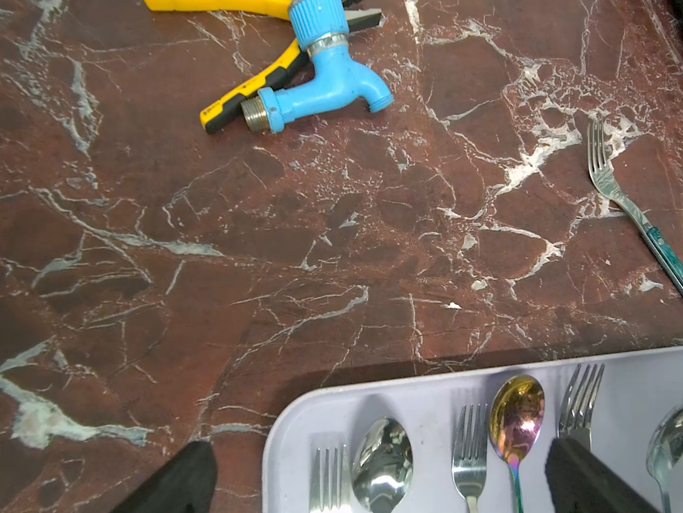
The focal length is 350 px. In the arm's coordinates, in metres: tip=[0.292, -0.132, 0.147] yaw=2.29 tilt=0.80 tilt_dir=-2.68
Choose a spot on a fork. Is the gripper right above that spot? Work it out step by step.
Fork: at (602, 172)
Where the gripper would land: (327, 407)
Error right in the image ≈ 0.237 m
Error up in the image ≈ 0.178 m
Image right, in the arm's axes = (cos(yaw), sin(yaw)) = (cos(2.29), sin(2.29)) = (-0.659, 0.752)
Image up, in the arm's axes = (-sin(yaw), cos(yaw)) = (-0.752, -0.659)
Move = error right × image right + error up × image up = 0.237 × (-0.659, 0.752) + 0.178 × (-0.752, -0.659) = (-0.290, 0.061) m
Goal = tip + move = (0.292, -0.132) + (-0.290, 0.061) = (0.002, -0.071) m
Distance to move = √((-0.290)² + 0.061²) = 0.296 m
Lined up (within 0.02 m)? 0.296 ≥ 0.02, so no
